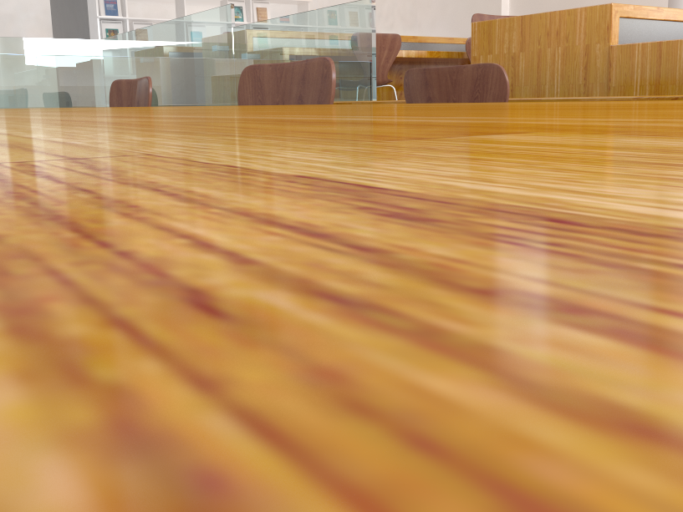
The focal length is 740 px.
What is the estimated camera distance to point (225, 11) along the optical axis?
5017 millimetres

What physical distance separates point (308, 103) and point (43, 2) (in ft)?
39.5

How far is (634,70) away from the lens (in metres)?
2.71

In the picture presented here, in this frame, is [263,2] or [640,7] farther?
[263,2]

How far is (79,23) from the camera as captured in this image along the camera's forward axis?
357 inches

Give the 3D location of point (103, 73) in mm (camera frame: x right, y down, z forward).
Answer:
(-937, -722, 2897)

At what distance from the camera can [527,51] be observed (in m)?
3.13

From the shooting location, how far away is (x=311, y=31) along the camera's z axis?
13.6 feet

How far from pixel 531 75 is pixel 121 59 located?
1695 mm

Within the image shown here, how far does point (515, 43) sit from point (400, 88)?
2.65 meters

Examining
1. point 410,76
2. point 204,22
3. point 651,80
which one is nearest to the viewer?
point 410,76

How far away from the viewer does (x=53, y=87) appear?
2.79 m

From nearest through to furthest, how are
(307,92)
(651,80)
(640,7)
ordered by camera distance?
(307,92) → (651,80) → (640,7)

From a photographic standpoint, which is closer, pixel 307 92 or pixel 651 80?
pixel 307 92

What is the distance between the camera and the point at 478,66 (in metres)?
1.78

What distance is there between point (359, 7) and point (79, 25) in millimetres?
6454

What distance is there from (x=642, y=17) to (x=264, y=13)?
292 inches

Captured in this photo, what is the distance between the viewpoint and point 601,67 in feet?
9.32

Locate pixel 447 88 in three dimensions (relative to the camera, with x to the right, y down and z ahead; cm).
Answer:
(27, -43, 187)

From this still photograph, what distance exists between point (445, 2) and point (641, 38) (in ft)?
22.7

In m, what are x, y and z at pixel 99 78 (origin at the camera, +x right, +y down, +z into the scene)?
(-0.95, -0.70, 2.89)

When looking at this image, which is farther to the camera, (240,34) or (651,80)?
(240,34)

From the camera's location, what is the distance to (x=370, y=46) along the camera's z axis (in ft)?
12.2
